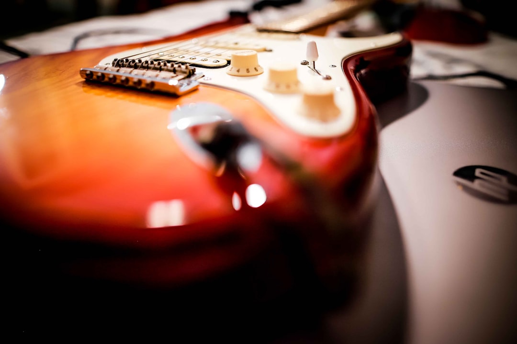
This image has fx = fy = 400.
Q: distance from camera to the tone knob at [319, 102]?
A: 21.3 centimeters
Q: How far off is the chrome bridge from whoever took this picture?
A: 25.7 centimeters
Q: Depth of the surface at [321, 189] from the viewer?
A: 18.8 centimeters
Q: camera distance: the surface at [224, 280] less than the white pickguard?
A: yes
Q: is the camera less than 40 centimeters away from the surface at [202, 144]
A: yes
